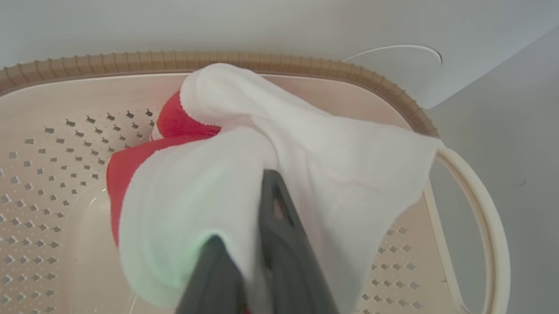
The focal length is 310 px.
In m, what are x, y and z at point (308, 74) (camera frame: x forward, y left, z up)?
(0.215, -0.021, 0.057)

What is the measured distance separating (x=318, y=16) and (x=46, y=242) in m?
0.24

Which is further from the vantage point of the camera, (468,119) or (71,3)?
(468,119)

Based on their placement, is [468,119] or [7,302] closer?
[7,302]

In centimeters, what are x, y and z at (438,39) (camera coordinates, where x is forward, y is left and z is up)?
(21.4, -11.0, 8.2)

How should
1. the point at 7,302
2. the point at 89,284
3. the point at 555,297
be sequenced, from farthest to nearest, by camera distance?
the point at 555,297 → the point at 89,284 → the point at 7,302

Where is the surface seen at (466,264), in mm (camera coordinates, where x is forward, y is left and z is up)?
(354, -210, -121)

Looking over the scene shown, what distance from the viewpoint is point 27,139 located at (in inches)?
6.96

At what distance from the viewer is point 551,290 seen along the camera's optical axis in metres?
0.38

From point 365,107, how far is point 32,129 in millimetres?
217

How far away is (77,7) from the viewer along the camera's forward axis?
19.5 centimetres

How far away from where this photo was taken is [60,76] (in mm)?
167

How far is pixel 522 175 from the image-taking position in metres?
0.41

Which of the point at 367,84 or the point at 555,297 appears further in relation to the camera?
the point at 555,297

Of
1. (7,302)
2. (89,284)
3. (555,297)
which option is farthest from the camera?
(555,297)

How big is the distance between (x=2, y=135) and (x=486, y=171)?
477 millimetres

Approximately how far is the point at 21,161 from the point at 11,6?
0.362ft

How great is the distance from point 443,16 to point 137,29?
0.20 meters

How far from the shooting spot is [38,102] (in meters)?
0.17

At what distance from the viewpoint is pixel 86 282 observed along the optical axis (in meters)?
0.24

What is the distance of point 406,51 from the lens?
0.754 feet

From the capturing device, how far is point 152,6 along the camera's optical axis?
19.3cm

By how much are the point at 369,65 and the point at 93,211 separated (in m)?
0.26
